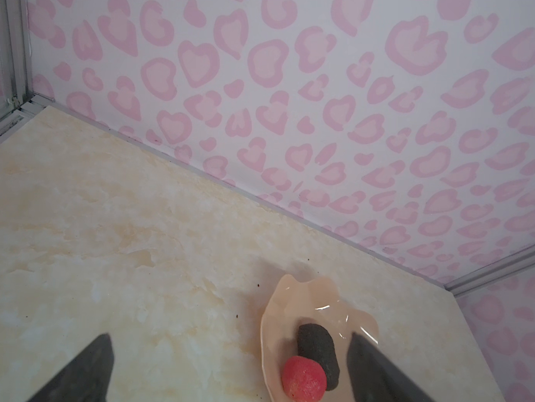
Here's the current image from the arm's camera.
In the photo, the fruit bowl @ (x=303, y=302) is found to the right of the gripper.
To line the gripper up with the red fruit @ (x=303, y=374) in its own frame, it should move 10.0 cm right and 25.4 cm down.
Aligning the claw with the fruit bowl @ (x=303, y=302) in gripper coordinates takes 13.1 cm right and 25.5 cm down.
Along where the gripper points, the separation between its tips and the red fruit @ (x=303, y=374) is 14.6 cm.
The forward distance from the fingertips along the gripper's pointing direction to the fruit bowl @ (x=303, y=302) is 26.1 cm.
